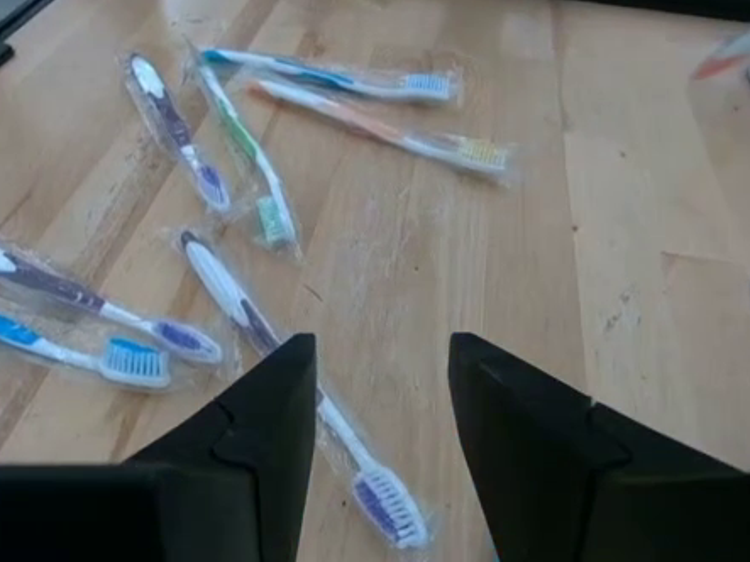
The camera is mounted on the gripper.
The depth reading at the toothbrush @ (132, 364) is 23 cm.
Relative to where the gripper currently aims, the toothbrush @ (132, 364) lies 9 cm to the left and 7 cm down.
